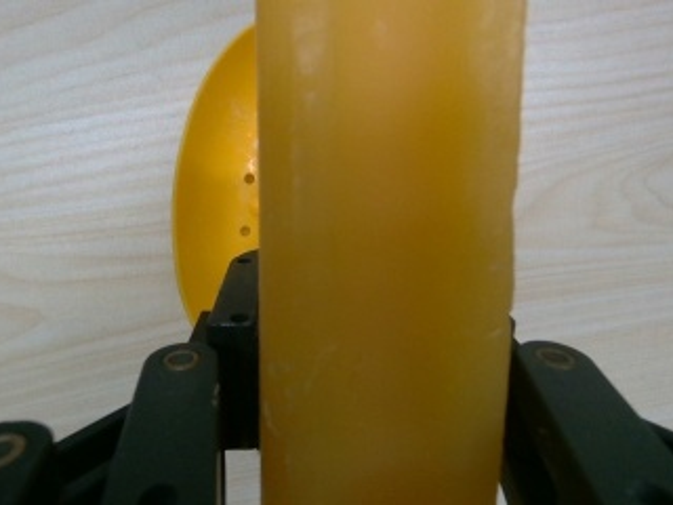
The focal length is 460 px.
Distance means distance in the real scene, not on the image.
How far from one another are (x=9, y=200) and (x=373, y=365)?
0.642ft

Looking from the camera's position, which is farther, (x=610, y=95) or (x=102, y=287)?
(x=610, y=95)

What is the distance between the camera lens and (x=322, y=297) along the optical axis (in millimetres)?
59

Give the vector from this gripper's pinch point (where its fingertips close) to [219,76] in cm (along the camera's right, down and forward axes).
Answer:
(-3.8, -6.3, 2.8)

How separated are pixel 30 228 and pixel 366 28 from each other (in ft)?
0.629

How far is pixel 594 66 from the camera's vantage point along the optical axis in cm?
22.5

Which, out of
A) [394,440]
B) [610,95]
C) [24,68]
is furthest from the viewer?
[610,95]

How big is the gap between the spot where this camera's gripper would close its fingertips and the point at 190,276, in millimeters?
65

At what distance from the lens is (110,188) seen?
0.192 metres

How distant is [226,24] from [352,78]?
0.557 feet

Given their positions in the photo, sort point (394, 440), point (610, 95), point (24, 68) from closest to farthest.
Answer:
point (394, 440) < point (24, 68) < point (610, 95)

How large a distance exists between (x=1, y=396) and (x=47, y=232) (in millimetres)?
76

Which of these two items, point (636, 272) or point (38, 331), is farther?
point (636, 272)

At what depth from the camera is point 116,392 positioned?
19.8 cm

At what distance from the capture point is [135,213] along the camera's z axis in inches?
7.66

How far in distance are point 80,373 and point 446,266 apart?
7.64 inches

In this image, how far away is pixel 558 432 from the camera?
5.9 centimetres

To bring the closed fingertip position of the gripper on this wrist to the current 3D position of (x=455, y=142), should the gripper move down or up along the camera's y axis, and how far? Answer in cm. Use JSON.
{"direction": "up", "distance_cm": 2.1}

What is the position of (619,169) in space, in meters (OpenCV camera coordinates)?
(0.137, -0.040, 0.231)

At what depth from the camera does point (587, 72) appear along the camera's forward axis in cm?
22.5

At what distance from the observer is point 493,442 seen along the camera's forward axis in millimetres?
68

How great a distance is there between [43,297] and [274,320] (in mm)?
176

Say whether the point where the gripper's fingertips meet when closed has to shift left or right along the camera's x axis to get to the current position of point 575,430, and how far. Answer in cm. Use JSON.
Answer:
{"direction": "right", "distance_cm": 2.8}

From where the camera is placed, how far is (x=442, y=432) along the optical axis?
63 millimetres

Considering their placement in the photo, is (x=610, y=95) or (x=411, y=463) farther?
(x=610, y=95)

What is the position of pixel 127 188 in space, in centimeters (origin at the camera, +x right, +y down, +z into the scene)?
(-9.2, -2.8, 19.3)

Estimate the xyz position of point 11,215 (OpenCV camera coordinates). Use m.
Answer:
(-0.140, -0.016, 0.186)
